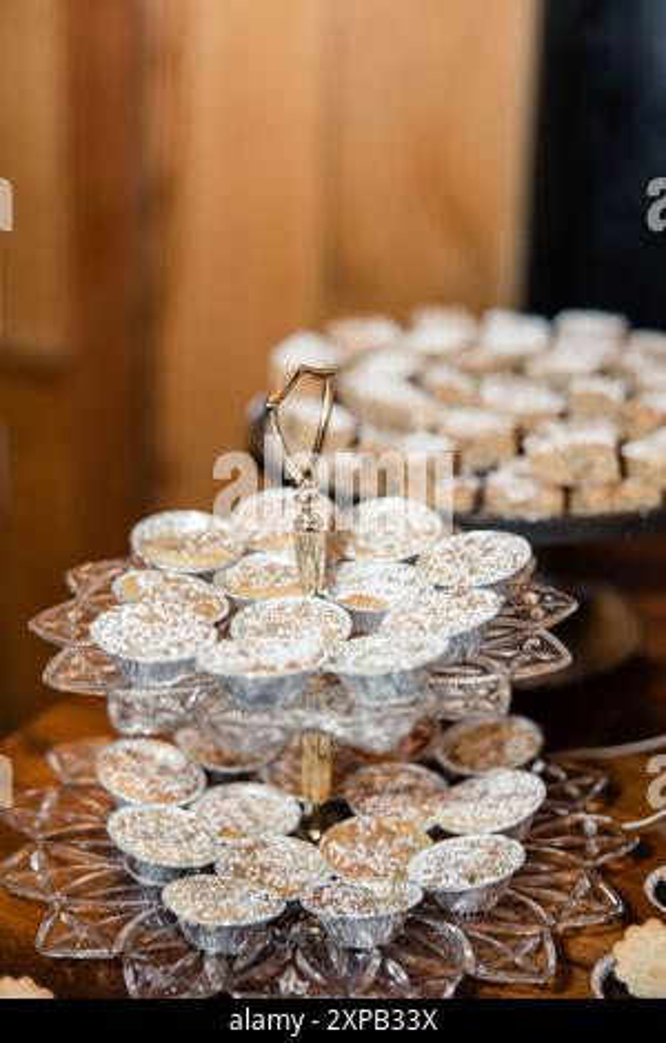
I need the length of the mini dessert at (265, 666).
6 cm
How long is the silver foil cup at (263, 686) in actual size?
6 cm
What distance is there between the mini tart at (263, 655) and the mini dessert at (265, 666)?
1 cm
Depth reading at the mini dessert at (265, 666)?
120 cm
